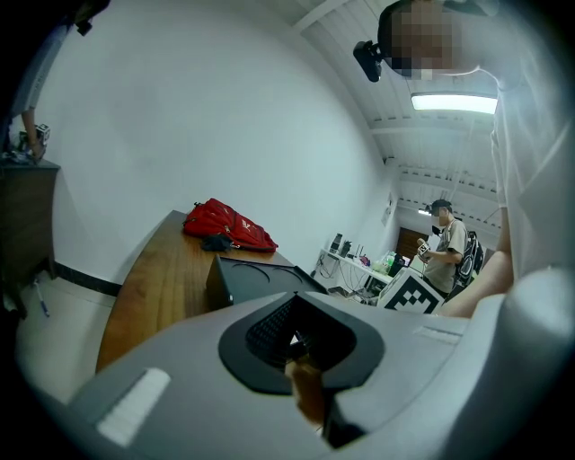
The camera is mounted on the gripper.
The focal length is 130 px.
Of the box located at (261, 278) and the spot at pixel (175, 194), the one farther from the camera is the spot at pixel (175, 194).
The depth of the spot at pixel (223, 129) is 67.3 cm.
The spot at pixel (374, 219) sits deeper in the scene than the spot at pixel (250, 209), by 121.2 cm.
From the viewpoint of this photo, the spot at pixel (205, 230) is 49.2 cm away.
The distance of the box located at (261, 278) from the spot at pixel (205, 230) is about 37.2 cm.
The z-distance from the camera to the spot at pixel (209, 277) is 24.8 cm.
